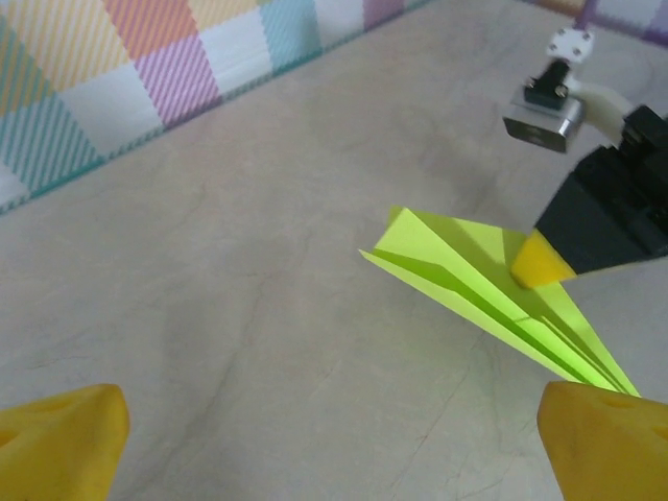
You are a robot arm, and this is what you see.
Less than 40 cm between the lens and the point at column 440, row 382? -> Yes.
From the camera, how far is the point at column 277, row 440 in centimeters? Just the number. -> 28
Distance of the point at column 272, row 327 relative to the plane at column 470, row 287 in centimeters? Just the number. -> 16
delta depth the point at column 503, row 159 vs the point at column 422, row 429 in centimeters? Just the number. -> 15
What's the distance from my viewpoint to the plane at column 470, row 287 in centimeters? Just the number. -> 25
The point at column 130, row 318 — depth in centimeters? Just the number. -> 35
